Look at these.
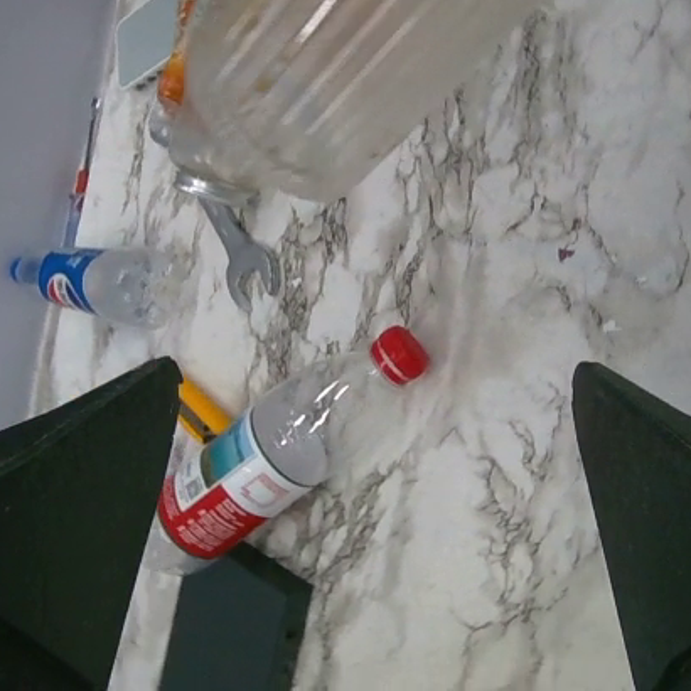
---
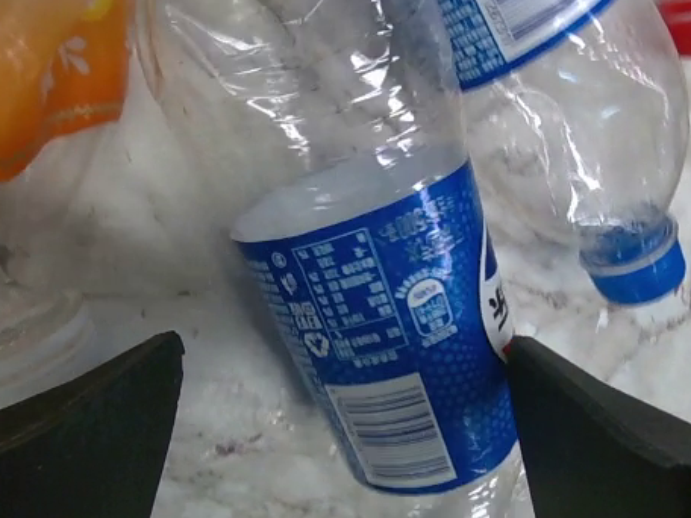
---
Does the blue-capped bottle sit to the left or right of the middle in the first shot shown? Left.
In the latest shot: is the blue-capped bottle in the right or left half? Right.
